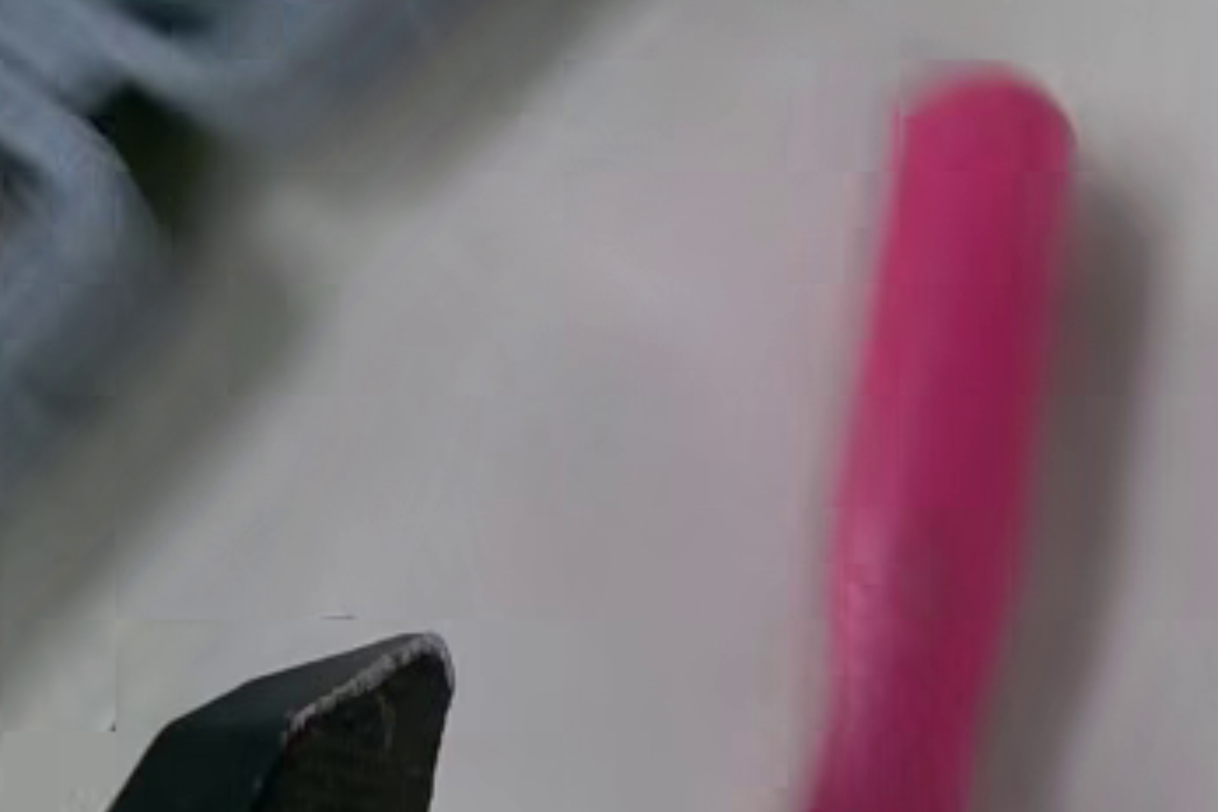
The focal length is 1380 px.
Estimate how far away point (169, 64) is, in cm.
15.3
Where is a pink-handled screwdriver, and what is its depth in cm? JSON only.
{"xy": [939, 456], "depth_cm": 13.6}
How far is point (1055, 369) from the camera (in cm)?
14.6
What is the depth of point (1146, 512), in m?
0.139
